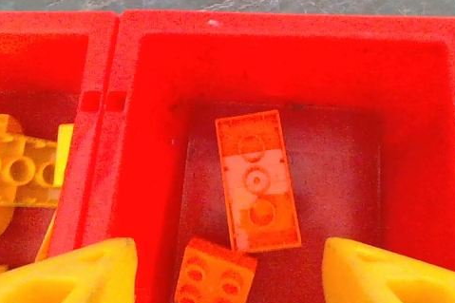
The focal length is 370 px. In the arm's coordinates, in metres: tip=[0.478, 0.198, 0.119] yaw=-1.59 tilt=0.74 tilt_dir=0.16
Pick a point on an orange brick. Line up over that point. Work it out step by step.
Orange brick: pixel (216, 276)
Going straight down, the gripper lands at: (258, 240)
Error right in the image ~ -0.019 m
Error up in the image ~ -0.015 m
Image right, in the arm's axes = (cos(yaw), sin(yaw)) = (cos(-1.59), sin(-1.59)) = (-0.019, -1.000)
Image up, in the arm's axes = (-sin(yaw), cos(yaw)) = (1.000, -0.019)
Move = error right * image right + error up * image up = -0.019 * (-0.019, -1.000) + (-0.015) * (1.000, -0.019) = (-0.015, 0.019) m
Target = tip + move = (0.478, 0.198) + (-0.015, 0.019) = (0.463, 0.217) m
Length of the move = sqrt((-0.015)**2 + 0.019**2) = 0.024 m
Lined up before moving (within 0.02 m)? 0.024 >= 0.02, so no
